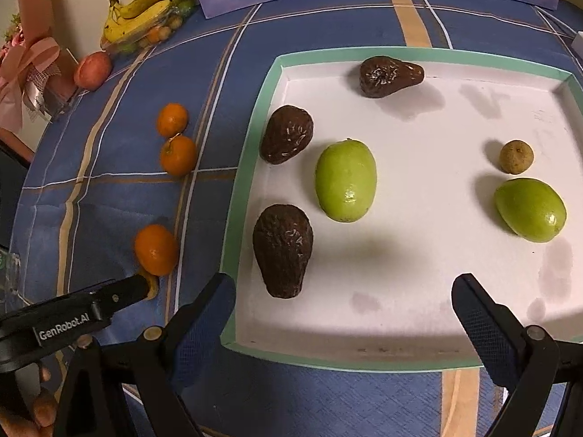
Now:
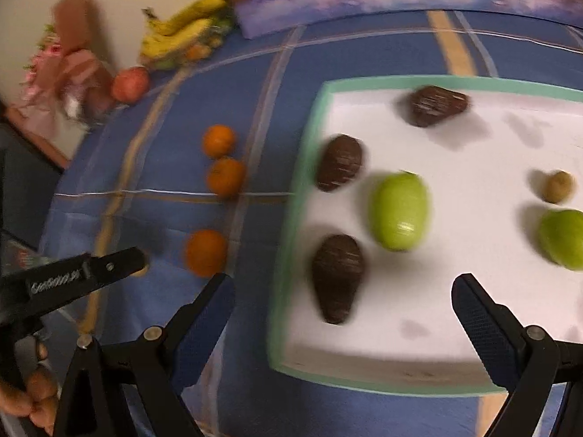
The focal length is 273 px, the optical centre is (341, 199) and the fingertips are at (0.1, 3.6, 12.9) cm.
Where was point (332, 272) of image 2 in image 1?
[279, 244]
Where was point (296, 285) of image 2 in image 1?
[244, 259]
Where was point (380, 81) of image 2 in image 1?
[332, 53]
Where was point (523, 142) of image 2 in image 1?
[480, 113]
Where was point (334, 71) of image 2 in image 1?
[289, 46]
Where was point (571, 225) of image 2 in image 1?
[531, 196]
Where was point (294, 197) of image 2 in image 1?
[242, 171]
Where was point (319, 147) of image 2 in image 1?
[266, 120]
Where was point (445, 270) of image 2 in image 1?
[396, 241]
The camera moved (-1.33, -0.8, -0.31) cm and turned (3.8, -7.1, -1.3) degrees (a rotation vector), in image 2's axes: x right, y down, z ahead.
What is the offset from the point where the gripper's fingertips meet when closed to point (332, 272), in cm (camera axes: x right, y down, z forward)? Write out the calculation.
Same point in image 1: (279, 244)
Lens distortion: too large to triangulate
Depth by eye ≈ 15.7 cm
Right of the camera = (x − centre x) × depth ÷ focal length = (332 − 341) × 15.7 ÷ 273 = -0.5 cm
Down from the camera = (y − centre y) × depth ÷ focal length = (272 − 199) × 15.7 ÷ 273 = 4.2 cm
Offset = (right, down, depth) − fingertips = (-0.5, 4.2, 15.7) − (0.1, 3.6, 12.9) = (-0.6, 0.6, 2.8) cm
Between the fingers? no
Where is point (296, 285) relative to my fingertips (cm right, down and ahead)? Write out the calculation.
Same point in image 1: (244, 259)
Lens distortion: too large to triangulate
Depth by eye ≈ 17.8 cm
Right of the camera ≈ -3.1 cm
Down from the camera ≈ 5.8 cm
Offset = (right, down, depth) − fingertips = (-3.1, 5.8, 17.8) − (0.1, 3.6, 12.9) = (-3.2, 2.2, 4.9) cm
Between the fingers? no
